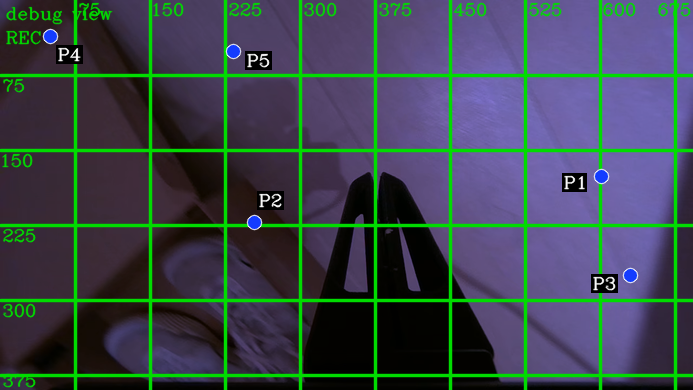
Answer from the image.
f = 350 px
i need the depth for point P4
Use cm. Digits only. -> 43.1
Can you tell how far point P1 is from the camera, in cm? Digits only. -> 42.2
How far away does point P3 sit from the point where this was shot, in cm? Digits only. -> 44.5
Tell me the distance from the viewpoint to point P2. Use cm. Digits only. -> 41.2
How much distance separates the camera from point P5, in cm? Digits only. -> 43.3
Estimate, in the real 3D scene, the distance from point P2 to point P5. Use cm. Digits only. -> 21.5
